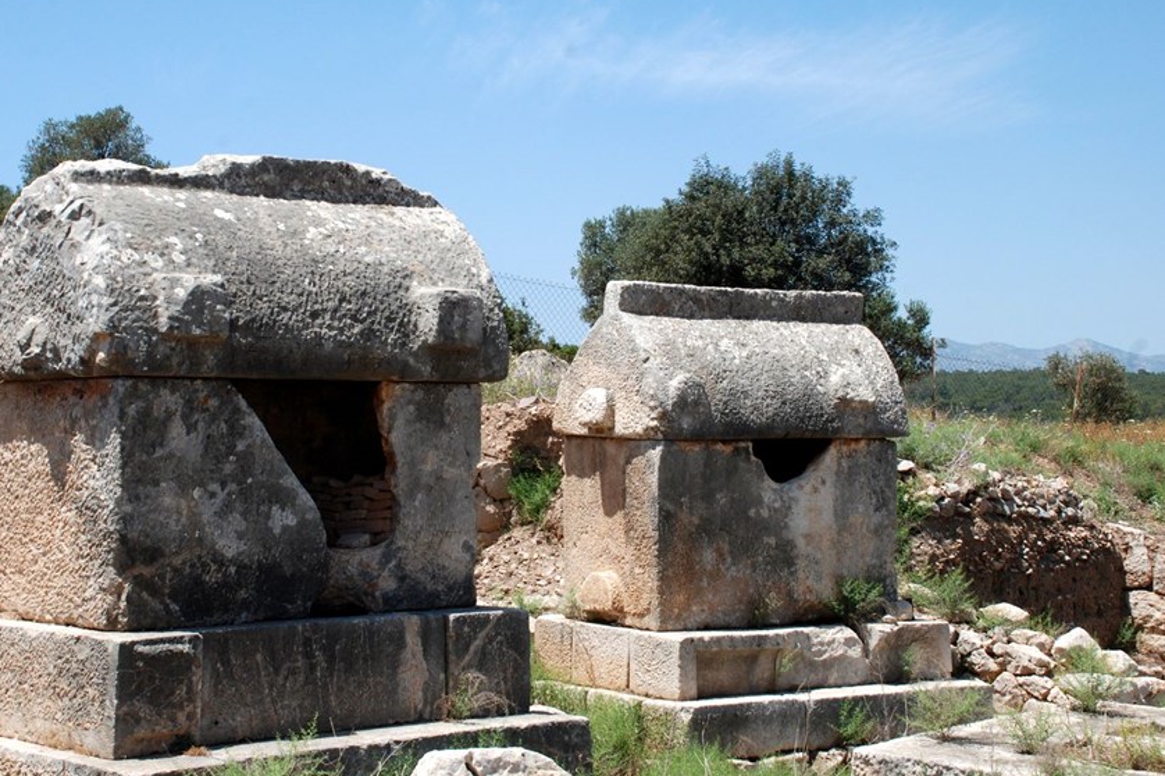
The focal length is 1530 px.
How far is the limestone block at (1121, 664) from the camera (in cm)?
857.8
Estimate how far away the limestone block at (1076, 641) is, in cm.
839.1
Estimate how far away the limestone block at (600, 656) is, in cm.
685.2
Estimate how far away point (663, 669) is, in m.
6.559
